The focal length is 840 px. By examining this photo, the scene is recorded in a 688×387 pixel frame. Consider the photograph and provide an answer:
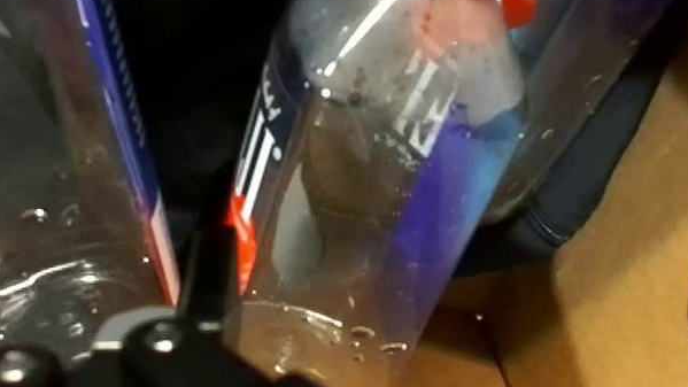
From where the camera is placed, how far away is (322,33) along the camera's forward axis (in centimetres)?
20.1

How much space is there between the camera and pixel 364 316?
245 millimetres

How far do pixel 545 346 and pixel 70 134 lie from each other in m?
0.22

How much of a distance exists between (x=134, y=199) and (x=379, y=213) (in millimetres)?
62

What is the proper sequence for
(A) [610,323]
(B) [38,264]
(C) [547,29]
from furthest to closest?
(A) [610,323] > (C) [547,29] > (B) [38,264]

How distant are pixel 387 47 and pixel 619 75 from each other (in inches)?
4.79

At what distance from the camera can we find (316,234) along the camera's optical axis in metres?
0.22

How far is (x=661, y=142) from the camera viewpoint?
0.30 metres

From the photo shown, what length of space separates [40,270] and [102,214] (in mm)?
20

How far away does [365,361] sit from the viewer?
0.850ft

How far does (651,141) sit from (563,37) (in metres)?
0.07

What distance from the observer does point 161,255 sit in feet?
0.73

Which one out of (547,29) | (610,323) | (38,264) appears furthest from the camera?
(610,323)

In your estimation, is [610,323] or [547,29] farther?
[610,323]

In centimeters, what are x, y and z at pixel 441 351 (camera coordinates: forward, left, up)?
(35.9, -4.1, -6.7)

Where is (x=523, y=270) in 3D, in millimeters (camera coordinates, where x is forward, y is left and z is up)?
(367, -77, -33)

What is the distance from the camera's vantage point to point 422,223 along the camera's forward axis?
222mm

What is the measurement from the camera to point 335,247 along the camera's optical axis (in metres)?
0.23

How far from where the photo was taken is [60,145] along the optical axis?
0.19 m

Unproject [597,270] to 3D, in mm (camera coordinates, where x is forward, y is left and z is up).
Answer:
(319, -95, -29)

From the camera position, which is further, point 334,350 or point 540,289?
point 540,289

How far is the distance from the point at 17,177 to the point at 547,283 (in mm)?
227

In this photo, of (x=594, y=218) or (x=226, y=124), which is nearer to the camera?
(x=226, y=124)
